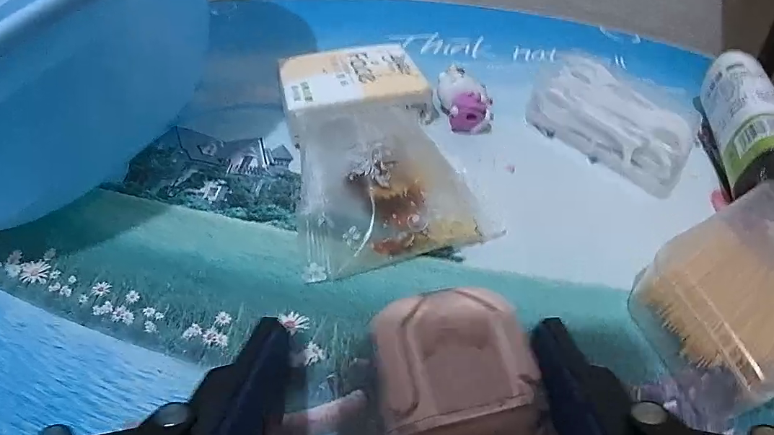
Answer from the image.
**Moving the yellow box seen at (351, 75) toward the white pack seen at (614, 125): is that a move to the left or to the right in this view?**
Right

**With the small toy seen at (467, 97) as reference, answer right or left: where is the white pack seen at (614, 125) in the image?**
Right

**The pink rounded case seen at (449, 385) is fixed in place; which horizontal direction should the white pack seen at (614, 125) be shifted to reach it?**
Left

**Is the small toy seen at (467, 97) too wide to be grasped by fingers that can open only to 0.9 cm? True or false?**
True

**Depth from the camera, the pink rounded case seen at (449, 385) as reference: is the white pack seen at (614, 125) farther or closer?**
Farther

**In the image, to move the pink rounded case seen at (449, 385) to the small toy seen at (467, 97), is the direction down or up?**
Up

**If the gripper picked up the pink rounded case seen at (449, 385), would it bring it closer to the camera or farther from the camera to place it at the small toy seen at (467, 97)?**
Farther

